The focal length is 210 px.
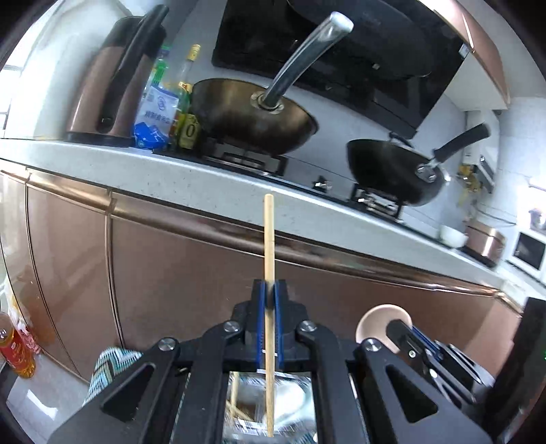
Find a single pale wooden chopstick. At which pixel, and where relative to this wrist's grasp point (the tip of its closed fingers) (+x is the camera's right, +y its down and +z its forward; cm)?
(268, 239), offset (-0.1, -2.9, 0.0)

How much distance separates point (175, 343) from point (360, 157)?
55.1cm

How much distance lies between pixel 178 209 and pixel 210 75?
73.0 centimetres

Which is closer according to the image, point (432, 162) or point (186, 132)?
point (432, 162)

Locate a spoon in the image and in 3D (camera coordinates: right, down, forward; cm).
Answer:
[373, 322], at (8.6, 7.7, 14.6)

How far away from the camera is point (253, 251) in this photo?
0.245 metres

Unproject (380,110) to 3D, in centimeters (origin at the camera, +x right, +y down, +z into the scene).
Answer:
(44.9, -49.0, 66.9)

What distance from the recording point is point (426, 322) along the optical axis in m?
0.346

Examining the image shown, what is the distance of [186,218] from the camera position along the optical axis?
22.5cm

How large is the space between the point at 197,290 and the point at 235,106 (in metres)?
0.333

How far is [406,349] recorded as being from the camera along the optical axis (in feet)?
0.391

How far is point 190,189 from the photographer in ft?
0.691

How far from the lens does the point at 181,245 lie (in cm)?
23.5

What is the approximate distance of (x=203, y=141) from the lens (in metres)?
0.645

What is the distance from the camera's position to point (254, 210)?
224 mm

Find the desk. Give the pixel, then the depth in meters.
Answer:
[170,177], 0.204 meters

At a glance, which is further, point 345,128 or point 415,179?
point 345,128

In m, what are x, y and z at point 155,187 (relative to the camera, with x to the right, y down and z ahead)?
(-0.128, -0.048, 0.206)

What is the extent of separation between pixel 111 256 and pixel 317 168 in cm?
75.6
